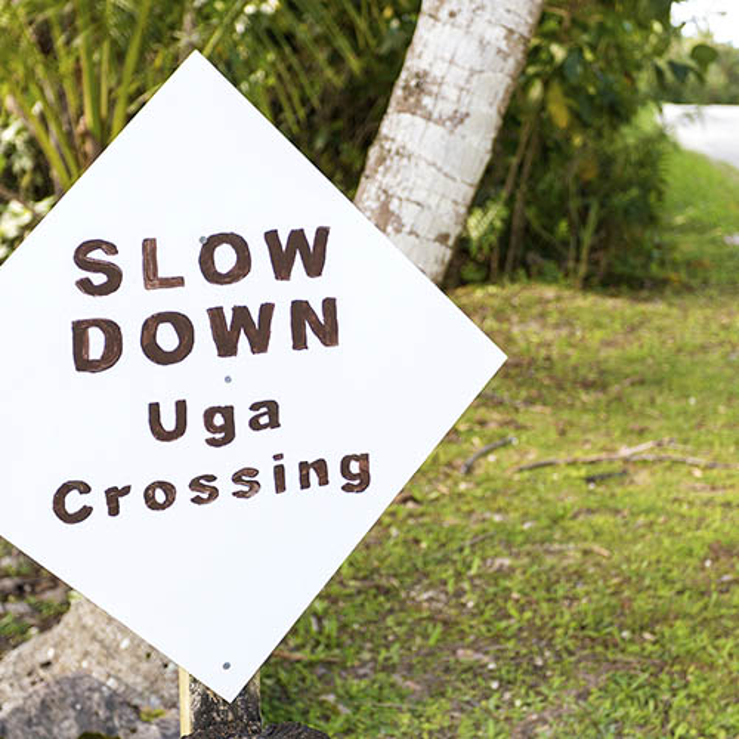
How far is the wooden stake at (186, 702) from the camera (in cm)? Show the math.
Opposite edges: (183, 670), (186, 735)
Real size ≈ 10.5 cm
Size in pixels = √((186 - 183)² + (735 - 670)²) = 65 px
Focal length ≈ 1080 px
Distance from the camera = focal length · real size / size in pixels = 1080 · 10.5 / 65 = 174.5 cm
